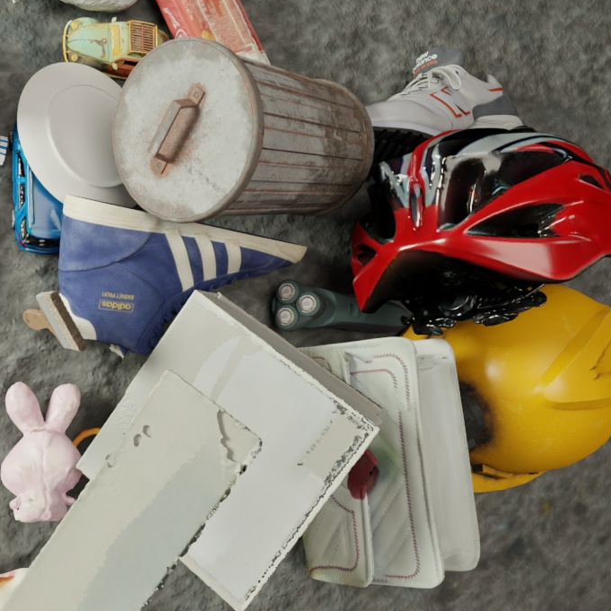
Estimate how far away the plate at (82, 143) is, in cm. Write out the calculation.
Opposite edges: (62, 62), (62, 200)
Real size across the line of sight: about 11.4 cm
Apparent size = 200 - 62 = 138 px
Focal length: about 820 px
Depth = focal length * real size / apparent size = 820 * 11.4 / 138 = 67.7 cm
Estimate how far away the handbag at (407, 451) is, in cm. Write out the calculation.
Opposite edges: (390, 337), (390, 585)
Real size across the line of sight: about 20.9 cm
Apparent size = 585 - 337 = 248 px
Depth = focal length * real size / apparent size = 820 * 20.9 / 248 = 69.1 cm
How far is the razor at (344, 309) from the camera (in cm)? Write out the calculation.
Opposite edges: (272, 297), (407, 327)
Real size across the line of sight: about 12.7 cm
Apparent size = sqrt((407 - 272)^2 + (327 - 297)^2) = 138 px
Depth = focal length * real size / apparent size = 820 * 12.7 / 138 = 75.5 cm
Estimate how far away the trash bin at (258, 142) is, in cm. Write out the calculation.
Opposite edges: (111, 132), (373, 132)
Real size across the line of sight: about 20.8 cm
Apparent size = 373 - 111 = 262 px
Depth = focal length * real size / apparent size = 820 * 20.8 / 262 = 65.1 cm
